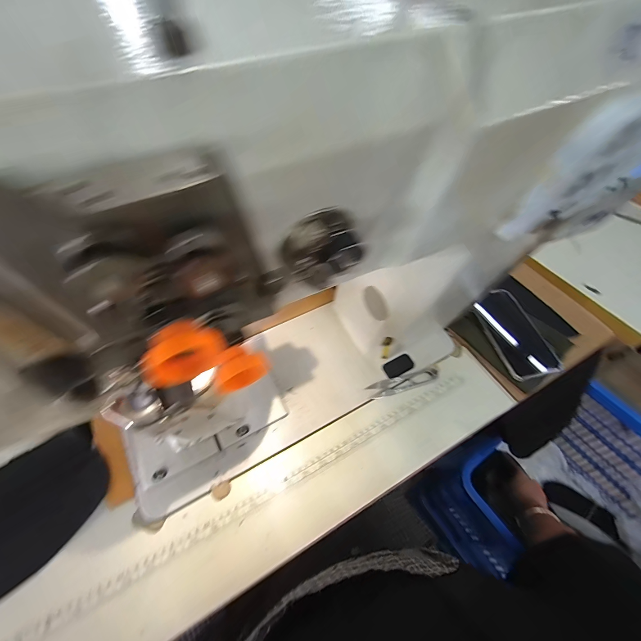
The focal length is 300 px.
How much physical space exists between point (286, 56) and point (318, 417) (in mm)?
422

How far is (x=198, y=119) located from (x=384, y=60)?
0.204 ft

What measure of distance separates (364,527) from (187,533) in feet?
0.971

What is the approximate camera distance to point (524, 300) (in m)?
0.547

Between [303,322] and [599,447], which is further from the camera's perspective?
[599,447]

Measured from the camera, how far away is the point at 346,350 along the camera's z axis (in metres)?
0.495

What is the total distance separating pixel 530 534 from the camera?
54.3cm

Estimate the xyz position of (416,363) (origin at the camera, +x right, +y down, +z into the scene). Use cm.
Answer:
(15.9, 7.2, 49.7)

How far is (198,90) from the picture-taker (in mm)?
78

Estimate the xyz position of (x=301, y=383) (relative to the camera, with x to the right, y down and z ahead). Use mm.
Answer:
(-30, 98, 466)

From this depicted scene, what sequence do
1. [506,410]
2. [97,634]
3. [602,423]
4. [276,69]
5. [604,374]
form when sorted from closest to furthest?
[276,69]
[97,634]
[506,410]
[602,423]
[604,374]

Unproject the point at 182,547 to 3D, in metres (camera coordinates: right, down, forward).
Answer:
(-0.164, 0.271, 0.358)

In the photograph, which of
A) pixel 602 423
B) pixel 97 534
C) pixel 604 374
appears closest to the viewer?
pixel 97 534

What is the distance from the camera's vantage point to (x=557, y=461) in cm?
81.1

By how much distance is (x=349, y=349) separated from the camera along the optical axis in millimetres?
497

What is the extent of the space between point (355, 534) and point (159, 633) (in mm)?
302

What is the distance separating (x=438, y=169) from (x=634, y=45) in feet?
0.354

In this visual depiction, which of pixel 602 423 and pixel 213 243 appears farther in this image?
pixel 602 423

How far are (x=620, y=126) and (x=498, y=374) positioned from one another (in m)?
0.394

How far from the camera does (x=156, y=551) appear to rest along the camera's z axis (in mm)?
355

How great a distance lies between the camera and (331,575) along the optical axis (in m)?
0.260

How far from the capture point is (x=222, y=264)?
0.317 feet

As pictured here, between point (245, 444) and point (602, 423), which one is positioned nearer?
point (245, 444)
